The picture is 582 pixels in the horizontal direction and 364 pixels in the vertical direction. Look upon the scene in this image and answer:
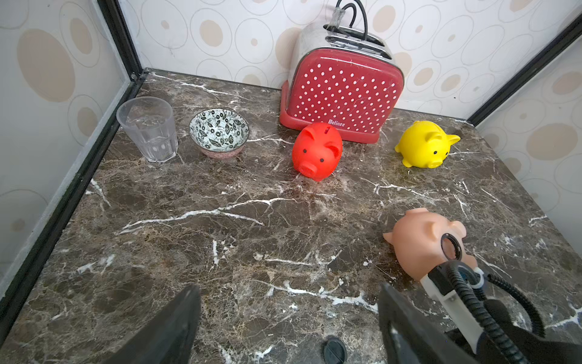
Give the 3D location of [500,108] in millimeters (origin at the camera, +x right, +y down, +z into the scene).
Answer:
(780, -252, 745)

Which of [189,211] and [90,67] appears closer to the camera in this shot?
[189,211]

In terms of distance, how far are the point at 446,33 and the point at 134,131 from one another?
0.815 meters

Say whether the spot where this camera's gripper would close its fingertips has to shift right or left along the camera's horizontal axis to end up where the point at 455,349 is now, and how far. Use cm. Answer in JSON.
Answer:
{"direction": "right", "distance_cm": 4.9}

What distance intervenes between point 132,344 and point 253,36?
64.4 centimetres

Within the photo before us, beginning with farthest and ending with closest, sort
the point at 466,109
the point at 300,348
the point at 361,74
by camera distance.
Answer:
1. the point at 466,109
2. the point at 361,74
3. the point at 300,348

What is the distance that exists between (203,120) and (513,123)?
1007 mm

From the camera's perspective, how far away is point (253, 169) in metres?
0.448

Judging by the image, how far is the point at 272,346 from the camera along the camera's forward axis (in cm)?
28.9

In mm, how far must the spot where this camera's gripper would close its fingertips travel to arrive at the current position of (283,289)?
262

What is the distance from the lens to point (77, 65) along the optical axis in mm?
409

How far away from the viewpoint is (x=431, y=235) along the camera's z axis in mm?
322

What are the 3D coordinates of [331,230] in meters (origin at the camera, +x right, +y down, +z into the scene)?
(0.086, 0.090, 0.408)

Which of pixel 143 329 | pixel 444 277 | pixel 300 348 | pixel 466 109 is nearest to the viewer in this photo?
pixel 143 329

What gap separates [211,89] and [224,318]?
0.515 meters

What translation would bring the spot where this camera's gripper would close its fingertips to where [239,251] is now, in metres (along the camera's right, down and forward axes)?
(-0.083, 0.061, 0.254)

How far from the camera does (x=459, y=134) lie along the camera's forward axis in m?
0.714

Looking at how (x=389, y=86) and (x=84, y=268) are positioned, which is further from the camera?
(x=389, y=86)

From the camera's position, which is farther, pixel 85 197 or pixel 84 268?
pixel 85 197

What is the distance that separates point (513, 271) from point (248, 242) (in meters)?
0.579

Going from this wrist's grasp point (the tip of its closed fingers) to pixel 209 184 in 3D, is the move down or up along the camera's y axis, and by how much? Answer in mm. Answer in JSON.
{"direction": "up", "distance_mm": 45}

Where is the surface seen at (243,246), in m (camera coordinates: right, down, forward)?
(-0.078, 0.106, 0.355)

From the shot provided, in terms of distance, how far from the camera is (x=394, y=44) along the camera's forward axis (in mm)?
598

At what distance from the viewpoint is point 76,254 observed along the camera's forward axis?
0.298 metres

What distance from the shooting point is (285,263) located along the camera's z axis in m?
0.354

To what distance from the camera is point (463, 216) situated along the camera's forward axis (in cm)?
50.6

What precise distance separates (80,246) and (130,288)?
10.1 cm
